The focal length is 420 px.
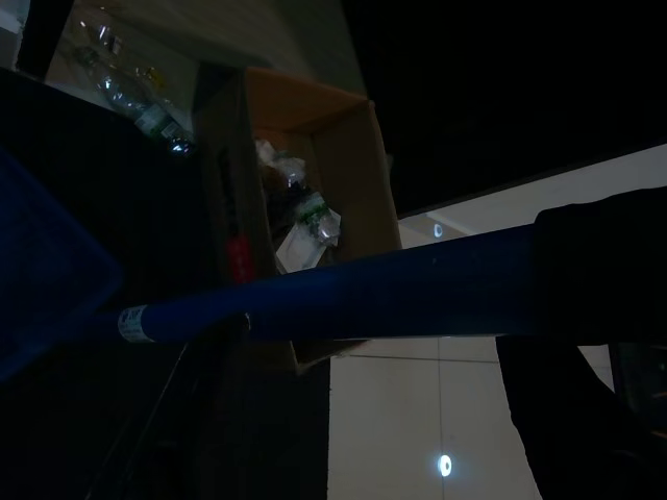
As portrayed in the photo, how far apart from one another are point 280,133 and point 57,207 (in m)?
0.377

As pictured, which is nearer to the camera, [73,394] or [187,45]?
[73,394]

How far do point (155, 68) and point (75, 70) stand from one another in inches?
4.19

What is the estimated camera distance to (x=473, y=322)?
7.4 cm

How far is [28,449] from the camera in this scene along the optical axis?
1.409ft

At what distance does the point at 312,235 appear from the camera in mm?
707

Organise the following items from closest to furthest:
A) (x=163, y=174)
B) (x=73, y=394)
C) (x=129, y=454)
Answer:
(x=129, y=454)
(x=73, y=394)
(x=163, y=174)

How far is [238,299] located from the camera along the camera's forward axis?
0.416 ft

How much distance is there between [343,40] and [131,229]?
2.131ft

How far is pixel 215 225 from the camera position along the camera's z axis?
0.602m

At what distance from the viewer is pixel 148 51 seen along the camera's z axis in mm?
594

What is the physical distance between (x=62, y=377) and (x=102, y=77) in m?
0.368

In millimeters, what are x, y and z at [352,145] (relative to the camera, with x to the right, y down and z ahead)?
(36, -169, 735)

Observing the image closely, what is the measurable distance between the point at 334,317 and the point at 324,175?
70.3 cm

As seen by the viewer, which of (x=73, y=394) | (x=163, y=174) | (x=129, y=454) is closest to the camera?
(x=129, y=454)

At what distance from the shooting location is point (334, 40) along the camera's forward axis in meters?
0.906

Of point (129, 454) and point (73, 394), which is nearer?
point (129, 454)

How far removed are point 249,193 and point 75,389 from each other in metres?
0.295

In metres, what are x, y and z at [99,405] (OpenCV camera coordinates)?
(-0.265, 0.187, 0.477)

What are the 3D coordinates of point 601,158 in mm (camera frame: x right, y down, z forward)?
(425, -130, 659)

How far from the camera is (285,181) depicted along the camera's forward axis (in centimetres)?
69.1

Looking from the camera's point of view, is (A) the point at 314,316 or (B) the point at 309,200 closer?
(A) the point at 314,316

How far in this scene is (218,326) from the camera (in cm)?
9.6
